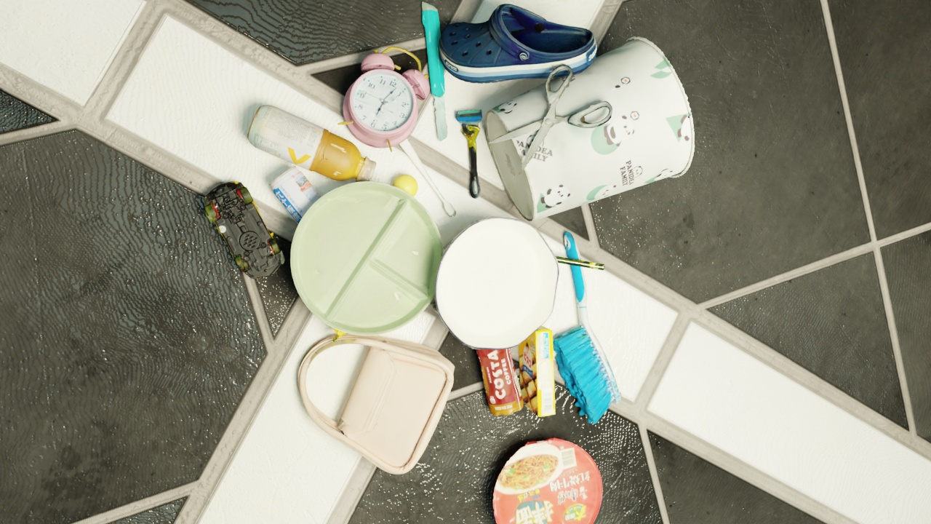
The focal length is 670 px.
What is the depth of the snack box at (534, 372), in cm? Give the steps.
Edge pixels: (538, 329), (540, 417)
Actual size parallel to the image plane ≈ 14.5 cm
Size in pixels = √((540 - 538)² + (417 - 329)²) = 88 px
Distance = focal length × actual size / size in pixels = 670 × 14.5 / 88 = 110.4 cm
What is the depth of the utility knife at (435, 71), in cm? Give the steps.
Edge pixels: (429, 3), (443, 139)
Actual size parallel to the image plane ≈ 22.0 cm
Size in pixels = √((443 - 429)² + (139 - 3)²) = 137 px
Distance = focal length × actual size / size in pixels = 670 × 22.0 / 137 = 107.6 cm
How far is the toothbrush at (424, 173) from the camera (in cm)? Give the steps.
Edge pixels: (403, 141), (453, 216)
Actual size parallel to the image plane ≈ 14.6 cm
Size in pixels = √((453 - 403)² + (216 - 141)²) = 90 px
Distance = focal length × actual size / size in pixels = 670 × 14.6 / 90 = 108.7 cm
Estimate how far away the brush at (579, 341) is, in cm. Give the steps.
Edge pixels: (563, 233), (611, 404)
Actual size parallel to the image plane ≈ 30.2 cm
Size in pixels = √((611 - 563)² + (404 - 233)²) = 178 px
Distance = focal length × actual size / size in pixels = 670 × 30.2 / 178 = 113.7 cm
